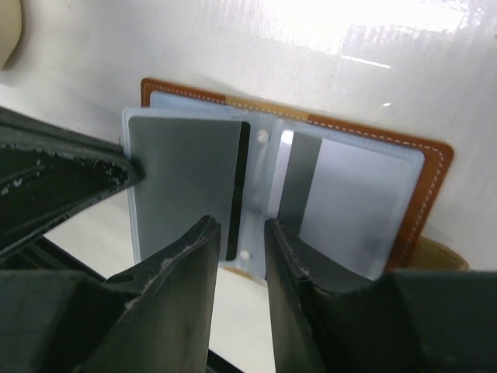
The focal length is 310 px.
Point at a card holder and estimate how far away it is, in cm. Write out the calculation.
Pixel: (356, 186)
Edges: (143, 169), (422, 227)
Span in pixels = √((422 − 143)² + (227 − 169)²) = 285 px
True span ≈ 13.0 cm
Depth = focal length × true span / span in pixels = 310 × 13.0 / 285 = 14.1 cm
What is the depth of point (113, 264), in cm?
25.0
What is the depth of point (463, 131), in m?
0.11
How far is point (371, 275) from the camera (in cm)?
14.4
